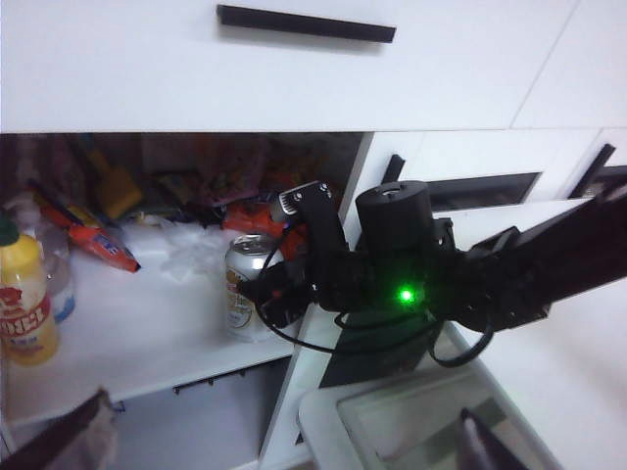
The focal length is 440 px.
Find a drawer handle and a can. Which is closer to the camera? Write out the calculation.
Drawer handle: at (231, 15), depth ≈ 32.7 cm
Can: at (249, 250), depth ≈ 49.8 cm
Comparison: 32.7 < 49.8
Answer: drawer handle
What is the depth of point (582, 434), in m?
0.371
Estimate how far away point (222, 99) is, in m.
0.382
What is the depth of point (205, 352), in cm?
69.0
